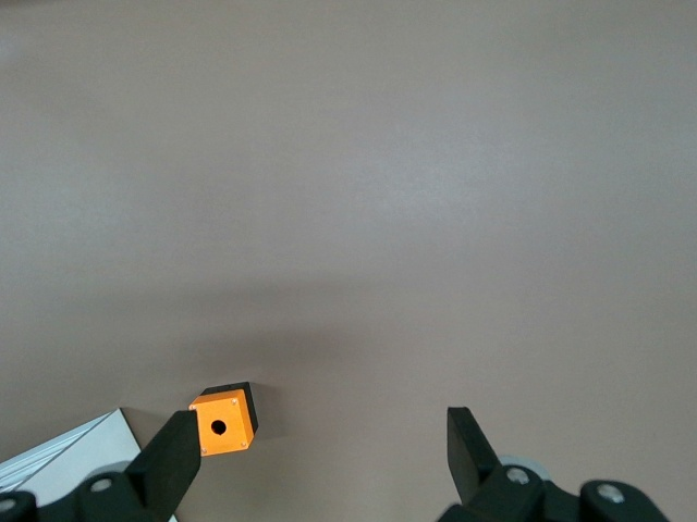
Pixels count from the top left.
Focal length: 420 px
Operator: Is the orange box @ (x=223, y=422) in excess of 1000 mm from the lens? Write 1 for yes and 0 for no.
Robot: 0
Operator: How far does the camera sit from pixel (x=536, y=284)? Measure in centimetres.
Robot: I'd estimate 62.3 cm.
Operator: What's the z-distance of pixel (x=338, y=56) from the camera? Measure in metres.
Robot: Roughly 0.600 m from the viewpoint.
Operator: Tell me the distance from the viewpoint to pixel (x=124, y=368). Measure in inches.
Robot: About 25.7 in.
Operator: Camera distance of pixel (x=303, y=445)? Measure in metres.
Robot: Approximately 0.657 m.
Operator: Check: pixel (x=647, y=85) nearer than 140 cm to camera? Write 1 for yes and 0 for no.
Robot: 1
